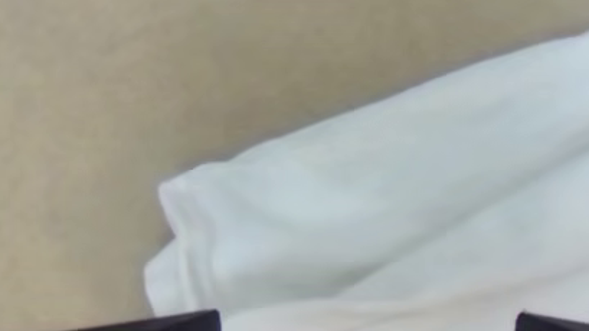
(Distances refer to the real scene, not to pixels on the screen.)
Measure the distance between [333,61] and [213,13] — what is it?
0.062 m

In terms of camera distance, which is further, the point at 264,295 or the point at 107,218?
the point at 107,218

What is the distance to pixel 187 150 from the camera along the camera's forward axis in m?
0.216

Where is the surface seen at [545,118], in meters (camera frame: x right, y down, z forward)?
(0.103, -0.021, 0.187)

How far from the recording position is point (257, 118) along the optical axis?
21.6 cm

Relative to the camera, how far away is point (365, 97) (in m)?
0.215

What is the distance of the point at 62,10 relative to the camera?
0.776 ft

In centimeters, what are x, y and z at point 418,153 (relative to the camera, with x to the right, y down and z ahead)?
(4.7, -0.5, 18.7)

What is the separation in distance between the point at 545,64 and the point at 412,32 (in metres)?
0.062

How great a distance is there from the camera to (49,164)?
22.1 cm

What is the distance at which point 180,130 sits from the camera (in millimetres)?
218

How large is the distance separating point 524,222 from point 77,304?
19.5cm

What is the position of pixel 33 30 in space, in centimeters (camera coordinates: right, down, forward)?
(-14.2, -7.3, 23.6)

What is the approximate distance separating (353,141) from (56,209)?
141mm

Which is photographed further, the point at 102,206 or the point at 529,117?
the point at 102,206

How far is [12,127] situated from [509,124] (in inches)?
9.26

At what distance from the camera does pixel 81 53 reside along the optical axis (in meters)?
0.230

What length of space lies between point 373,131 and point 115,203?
0.118m

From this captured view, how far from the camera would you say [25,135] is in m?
0.225

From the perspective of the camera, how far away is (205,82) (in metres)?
0.222

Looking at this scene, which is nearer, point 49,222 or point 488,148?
point 488,148
